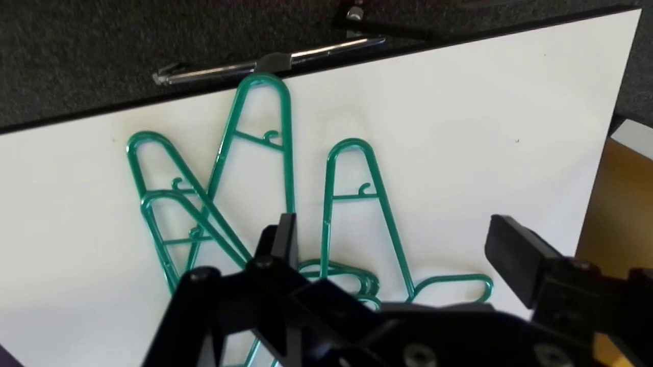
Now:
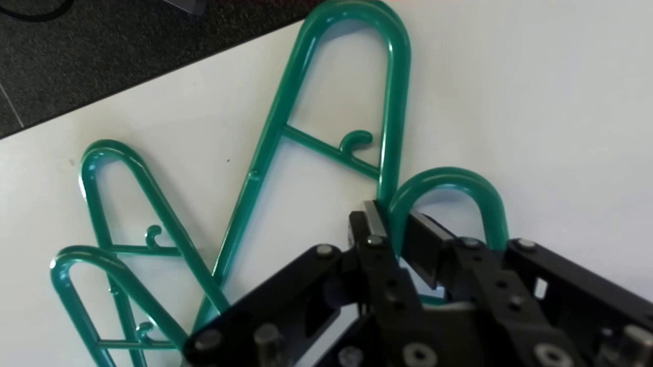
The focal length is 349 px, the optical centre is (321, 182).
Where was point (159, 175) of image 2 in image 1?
[175, 149]
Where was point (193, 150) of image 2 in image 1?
[198, 138]
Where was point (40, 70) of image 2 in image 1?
out of view
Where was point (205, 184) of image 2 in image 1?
[204, 155]
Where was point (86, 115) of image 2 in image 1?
[129, 115]
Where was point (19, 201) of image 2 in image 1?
[67, 161]
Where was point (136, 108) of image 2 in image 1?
[164, 114]
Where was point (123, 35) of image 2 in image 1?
out of view
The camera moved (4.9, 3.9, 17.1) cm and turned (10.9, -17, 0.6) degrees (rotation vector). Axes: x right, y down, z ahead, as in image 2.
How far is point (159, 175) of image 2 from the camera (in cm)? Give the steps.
In image 1: (175, 149)
Lens distortion: small
With the camera's turn undone = (175, 149) rotated by (-10.9, 17, -0.6) degrees = (286, 217)
Shift in x = 286 - 159 = 127 px
Pixels from centre = 286 - 321 = -35 px
Depth = (focal length * move right - pixels from centre * move ahead) / shift = (349 * 4.9 - (-35) * 17.1) / 127 = (1710.1 - (-598.5)) / 127 = 2308.6 / 127 = 18.2 cm
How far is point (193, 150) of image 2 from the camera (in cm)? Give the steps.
In image 1: (198, 138)
Lens distortion: small
With the camera's turn undone = (198, 138) rotated by (-10.9, 17, -0.6) degrees = (307, 206)
Shift in x = 307 - 193 = 114 px
Pixels from centre = 307 - 321 = -14 px
Depth = (focal length * move right - pixels from centre * move ahead) / shift = (349 * 4.9 - (-14) * 17.1) / 114 = (1710.1 - (-239.4)) / 114 = 1949.5 / 114 = 17.1 cm
